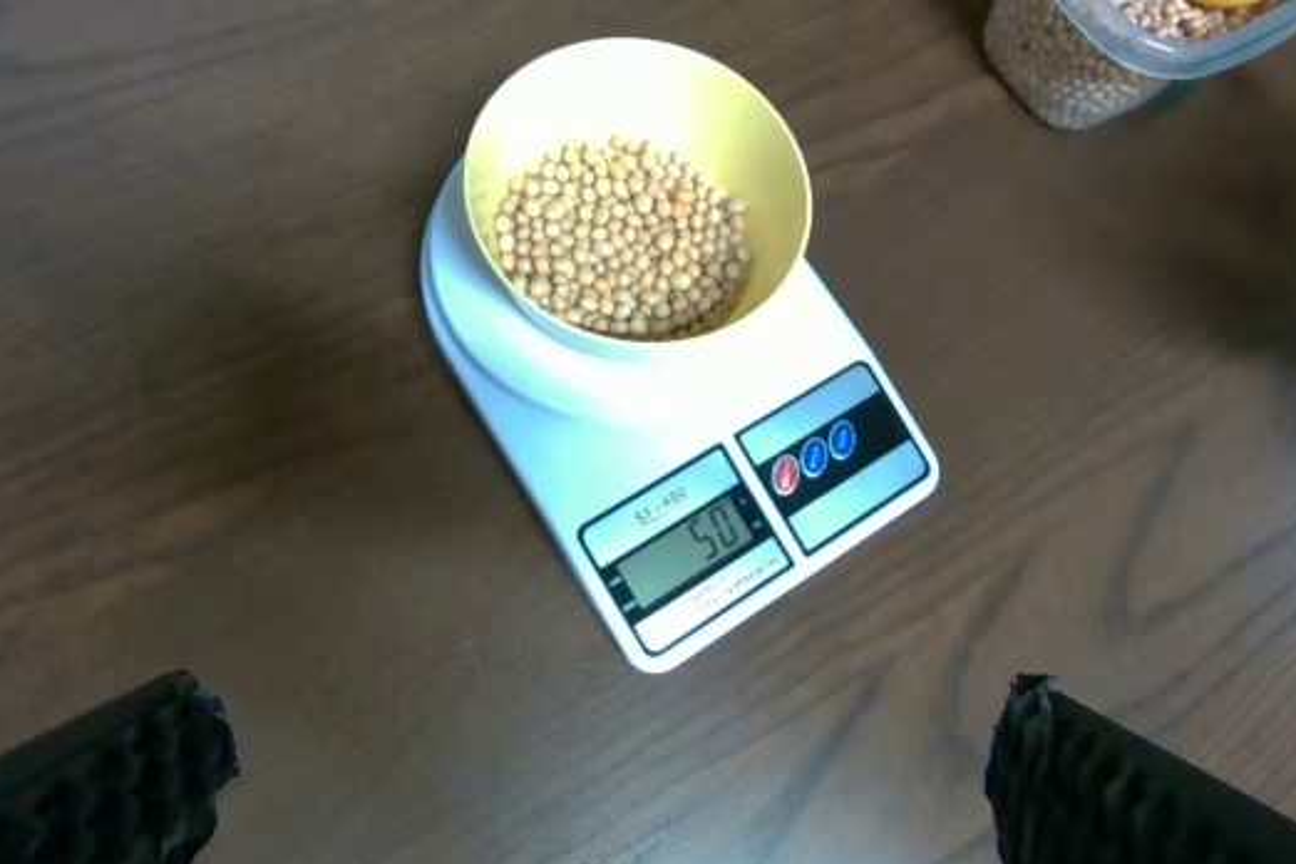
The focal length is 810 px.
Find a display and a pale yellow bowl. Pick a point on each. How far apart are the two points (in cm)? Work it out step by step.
Display: pixel (706, 535), depth ~ 30.7 cm
Pale yellow bowl: pixel (629, 88), depth ~ 30.3 cm
Offset in the image plane ~ 17.1 cm
Depth offset = 30.7 - 30.3 = 0.4 cm
Straight-line distance = sqrt(offset in the image plane**2 + depth offset**2) = sqrt(17.1**2 + 0.4**2) = 17.1 cm
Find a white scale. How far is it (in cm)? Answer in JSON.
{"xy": [713, 463], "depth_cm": 31.3}
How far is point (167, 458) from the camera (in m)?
0.309
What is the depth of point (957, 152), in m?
0.399
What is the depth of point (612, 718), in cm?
30.2
